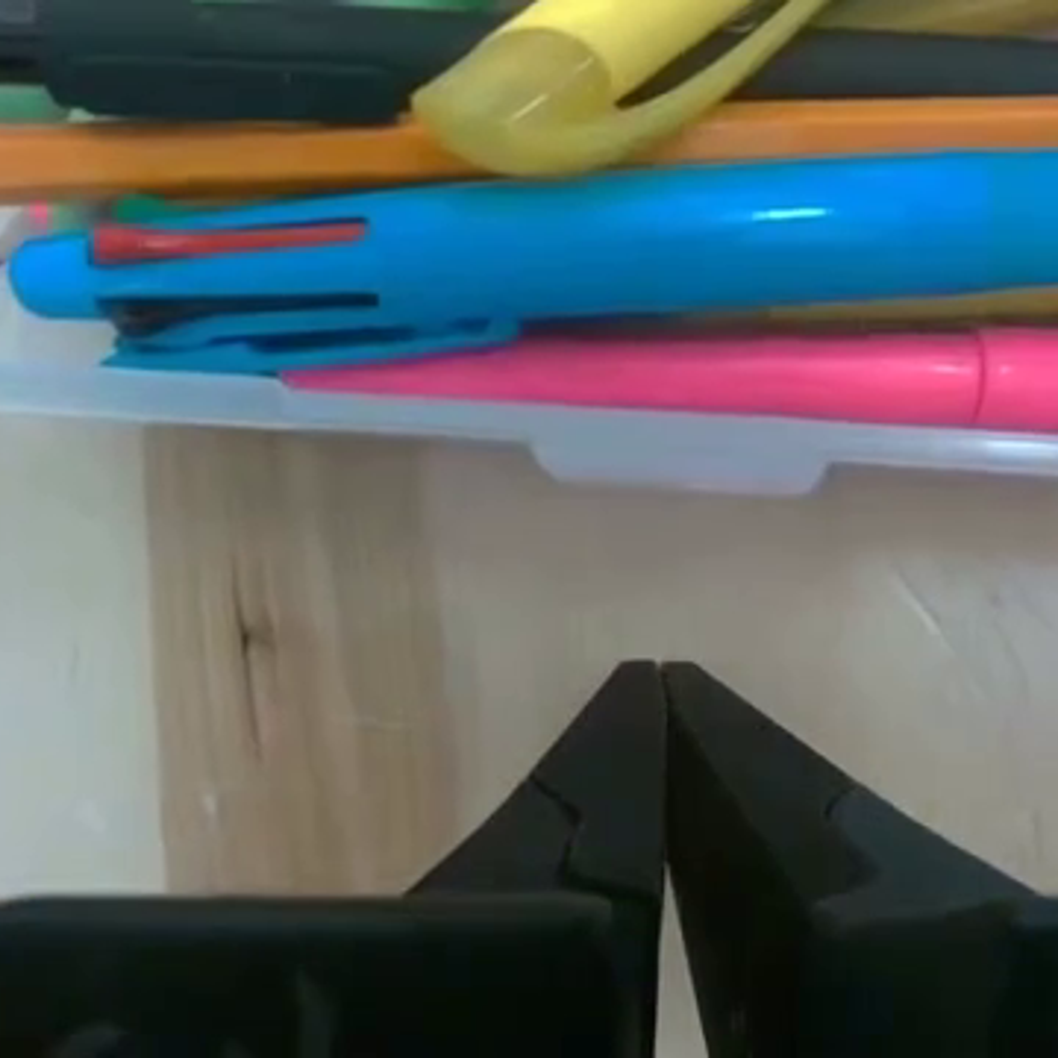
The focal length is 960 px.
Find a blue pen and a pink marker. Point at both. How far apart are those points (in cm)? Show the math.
Blue pen: at (462, 260), depth ~ 9.1 cm
Pink marker: at (997, 380), depth ~ 9.6 cm
Difference across the image ~ 5.4 cm
Depth difference = 9.6 - 9.1 = 0.5 cm
Total distance = sqrt(difference across the image**2 + depth difference**2) = sqrt(5.4**2 + 0.5**2) = 5.4 cm
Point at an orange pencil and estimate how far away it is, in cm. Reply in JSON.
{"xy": [847, 130], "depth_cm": 9.3}
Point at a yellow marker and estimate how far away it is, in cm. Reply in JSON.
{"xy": [521, 113], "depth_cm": 8.6}
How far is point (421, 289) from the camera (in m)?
0.093
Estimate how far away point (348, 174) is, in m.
0.095
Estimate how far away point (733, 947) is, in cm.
7.5
